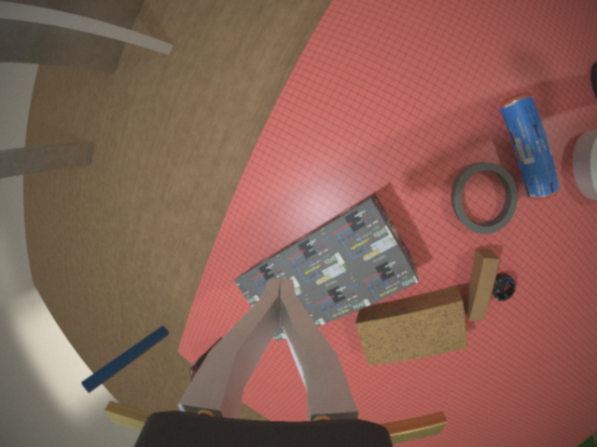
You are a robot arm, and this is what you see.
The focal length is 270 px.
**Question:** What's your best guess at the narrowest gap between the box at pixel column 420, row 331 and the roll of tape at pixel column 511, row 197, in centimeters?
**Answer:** 8.9 cm

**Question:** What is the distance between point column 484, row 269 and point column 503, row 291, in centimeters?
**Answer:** 8.5 cm

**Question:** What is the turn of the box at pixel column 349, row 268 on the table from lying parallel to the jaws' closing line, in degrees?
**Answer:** 35°

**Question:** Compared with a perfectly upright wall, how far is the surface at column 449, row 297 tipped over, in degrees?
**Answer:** 0°

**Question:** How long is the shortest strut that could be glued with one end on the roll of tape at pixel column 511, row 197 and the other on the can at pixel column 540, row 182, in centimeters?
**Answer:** 1.5 cm

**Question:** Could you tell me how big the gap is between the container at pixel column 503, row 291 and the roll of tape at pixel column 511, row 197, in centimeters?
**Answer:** 7.3 cm

